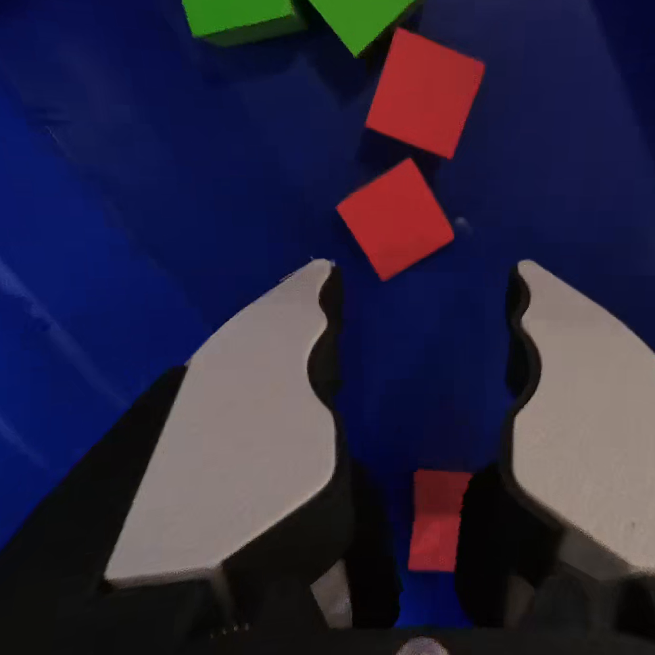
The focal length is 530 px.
Question: Can you tell how far pixel (589, 310) is from the camera, in cm?
Answer: I'd say 9.8 cm.

Question: Measure how far pixel (589, 310) and pixel (474, 592) are from each other. [cm]
Answer: Around 15.5 cm, point to point.

Question: From where the camera stands, is pixel (229, 181) or pixel (13, 391) closer?
Answer: Pixel (13, 391) is nearer the lens.

Question: How much depth separates pixel (81, 332) from pixel (378, 439), in cm?
Answer: Roughly 5.5 cm.

Question: camera to pixel (521, 590) distance pls
[cm]
Answer: The camera is 19.3 cm from pixel (521, 590).

Question: Camera-to-pixel (474, 592) range, in cm?
Answer: About 20.7 cm.

